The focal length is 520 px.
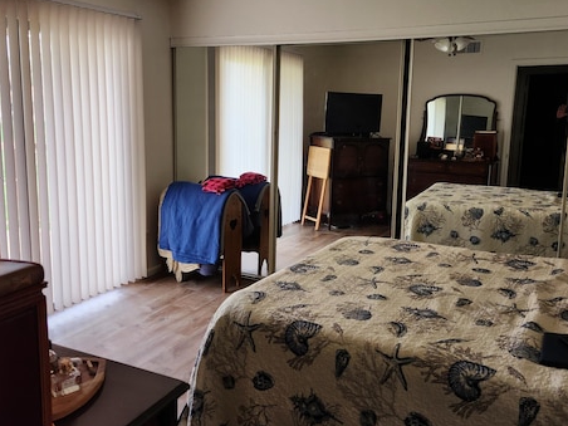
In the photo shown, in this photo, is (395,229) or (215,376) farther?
(395,229)

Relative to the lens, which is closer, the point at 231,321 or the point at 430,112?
the point at 231,321

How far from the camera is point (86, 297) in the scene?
152 inches

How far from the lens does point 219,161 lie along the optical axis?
437 cm

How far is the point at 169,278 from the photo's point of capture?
442 cm

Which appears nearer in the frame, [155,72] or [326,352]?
[326,352]

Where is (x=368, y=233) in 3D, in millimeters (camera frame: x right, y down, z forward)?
(648, 150, 3978)

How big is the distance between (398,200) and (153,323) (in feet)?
6.30

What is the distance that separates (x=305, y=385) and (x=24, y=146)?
2.42m

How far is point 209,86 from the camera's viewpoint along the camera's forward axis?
4298 mm

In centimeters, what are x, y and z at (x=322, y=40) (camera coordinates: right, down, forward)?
(28, -128, 378)

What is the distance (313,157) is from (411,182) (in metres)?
0.86

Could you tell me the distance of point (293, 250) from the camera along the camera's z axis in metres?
4.29

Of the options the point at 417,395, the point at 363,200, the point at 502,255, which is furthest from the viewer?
the point at 363,200

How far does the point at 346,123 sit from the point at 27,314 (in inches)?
133

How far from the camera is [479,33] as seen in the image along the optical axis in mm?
3323

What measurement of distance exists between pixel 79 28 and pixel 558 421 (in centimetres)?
351

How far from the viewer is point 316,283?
2.28m

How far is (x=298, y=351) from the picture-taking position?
72.0 inches

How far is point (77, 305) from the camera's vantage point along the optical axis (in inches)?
147

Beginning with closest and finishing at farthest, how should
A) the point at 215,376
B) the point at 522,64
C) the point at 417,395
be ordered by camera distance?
1. the point at 417,395
2. the point at 215,376
3. the point at 522,64

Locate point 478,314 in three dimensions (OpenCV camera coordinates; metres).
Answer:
(0.73, 0.38, 1.98)

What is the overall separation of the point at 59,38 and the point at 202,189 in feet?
4.93
